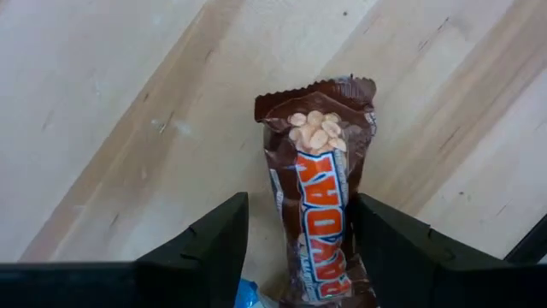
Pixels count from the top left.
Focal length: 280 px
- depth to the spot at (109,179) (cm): 9.9
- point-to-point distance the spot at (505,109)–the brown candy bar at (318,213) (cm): 10.0
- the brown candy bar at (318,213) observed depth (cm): 9.1
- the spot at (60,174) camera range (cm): 9.6
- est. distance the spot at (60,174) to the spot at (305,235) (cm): 8.8
